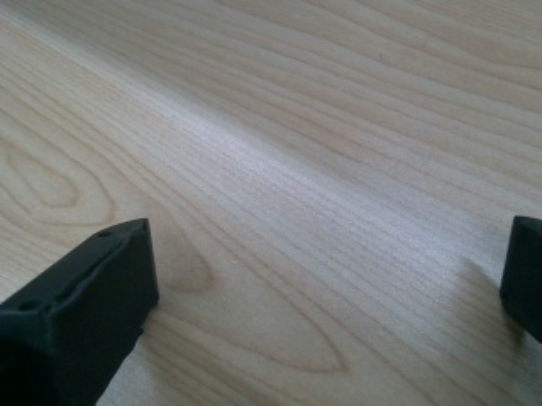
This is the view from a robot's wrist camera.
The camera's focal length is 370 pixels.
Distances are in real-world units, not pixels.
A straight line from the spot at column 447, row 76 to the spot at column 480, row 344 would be 92 millimeters long.
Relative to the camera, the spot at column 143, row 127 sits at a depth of 125 millimeters.
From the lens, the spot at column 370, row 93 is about 127 millimeters away.
